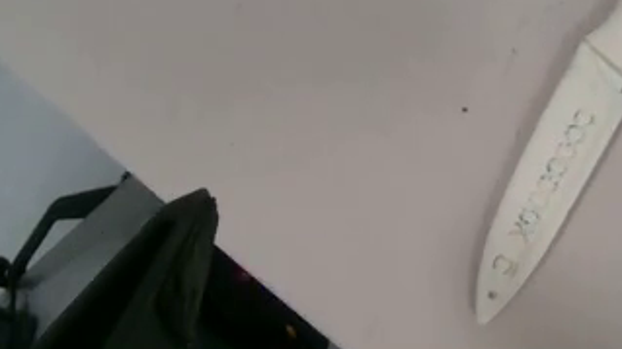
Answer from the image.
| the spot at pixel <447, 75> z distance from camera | 237 mm |
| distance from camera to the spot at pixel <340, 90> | 248 mm |
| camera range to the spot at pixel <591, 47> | 222 mm |
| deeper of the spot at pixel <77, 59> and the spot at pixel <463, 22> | the spot at pixel <77, 59> |
